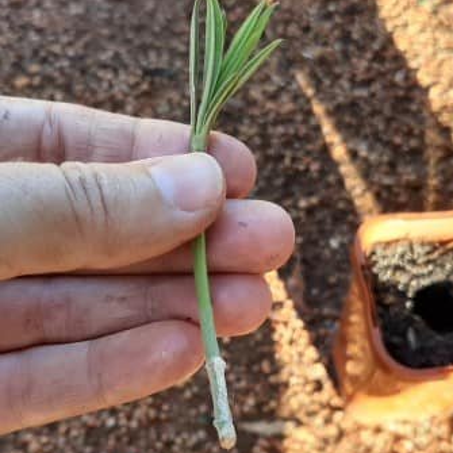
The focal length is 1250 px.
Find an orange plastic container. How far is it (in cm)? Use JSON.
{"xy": [444, 383], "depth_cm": 43.8}
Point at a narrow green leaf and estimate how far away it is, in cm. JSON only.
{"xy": [195, 56], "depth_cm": 37.5}
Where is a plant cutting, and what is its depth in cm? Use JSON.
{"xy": [206, 110], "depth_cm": 36.6}
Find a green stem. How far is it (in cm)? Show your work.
Position in the image: (210, 329)
Edge pixels: (194, 131), (226, 448)
Size in the image = √((226 − 194)² + (448 − 131)²) = 319 px
Actual size ≈ 8.6 cm
Depth = focal length × actual size ÷ size in the image = 1250 × 8.6 ÷ 319 = 33.7 cm
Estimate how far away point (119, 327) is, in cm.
39.6
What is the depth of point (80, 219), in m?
0.34
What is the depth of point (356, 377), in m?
0.47
